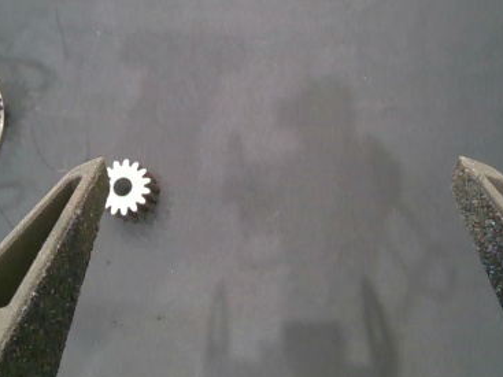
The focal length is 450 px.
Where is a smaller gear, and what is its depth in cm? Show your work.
Position in the image: (133, 192)
Edge pixels: (131, 219), (133, 162)
Span in pixels = √((133 - 131)² + (219 - 162)²) = 57 px
Actual span ≈ 4.3 cm
Distance = focal length · actual span / span in pixels = 450 · 4.3 / 57 = 33.9 cm
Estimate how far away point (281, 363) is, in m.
0.310
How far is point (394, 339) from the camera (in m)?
0.306
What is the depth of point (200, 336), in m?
0.320
